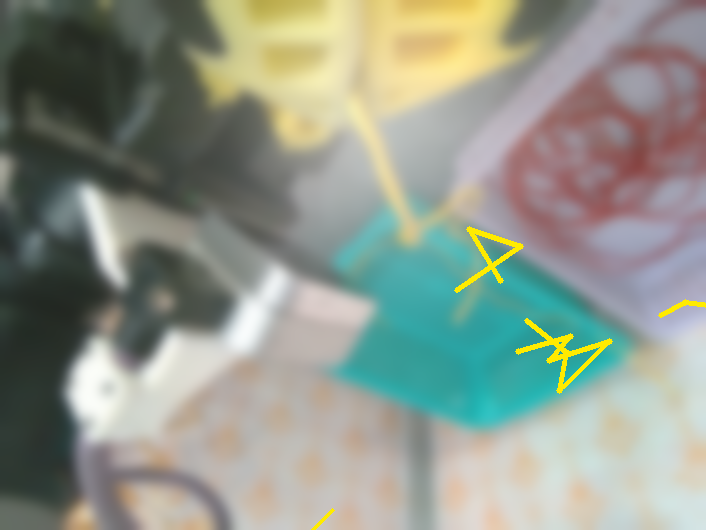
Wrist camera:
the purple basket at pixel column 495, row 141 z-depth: 38.5 centimetres
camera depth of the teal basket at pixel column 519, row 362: 61.8 centimetres
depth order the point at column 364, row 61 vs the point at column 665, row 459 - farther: the point at column 665, row 459
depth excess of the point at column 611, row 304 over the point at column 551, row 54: 9.4 centimetres
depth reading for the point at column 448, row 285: 58.2 centimetres
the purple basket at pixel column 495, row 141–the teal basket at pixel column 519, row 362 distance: 35.8 centimetres
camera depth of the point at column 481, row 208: 42.5 centimetres
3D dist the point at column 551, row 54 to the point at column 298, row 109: 38.2 centimetres
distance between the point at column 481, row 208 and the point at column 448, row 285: 17.8 centimetres
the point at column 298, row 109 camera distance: 8.1 centimetres
